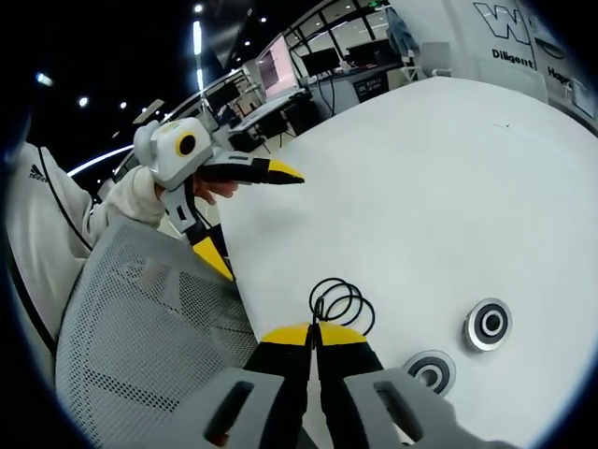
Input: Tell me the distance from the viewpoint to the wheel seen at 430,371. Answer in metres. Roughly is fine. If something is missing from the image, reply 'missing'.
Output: 0.09 m.
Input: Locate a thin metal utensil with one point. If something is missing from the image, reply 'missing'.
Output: missing
